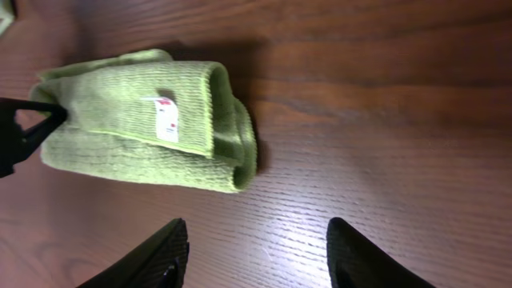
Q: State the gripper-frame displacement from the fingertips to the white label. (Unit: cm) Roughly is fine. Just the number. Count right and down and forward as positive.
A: (-6, -2, 10)
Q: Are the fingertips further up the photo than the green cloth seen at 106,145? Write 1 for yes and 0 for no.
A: 0
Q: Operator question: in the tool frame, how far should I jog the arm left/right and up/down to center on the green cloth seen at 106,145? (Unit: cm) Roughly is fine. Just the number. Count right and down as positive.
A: (-14, 3)
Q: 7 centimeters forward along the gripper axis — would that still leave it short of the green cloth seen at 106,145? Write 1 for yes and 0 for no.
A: 1
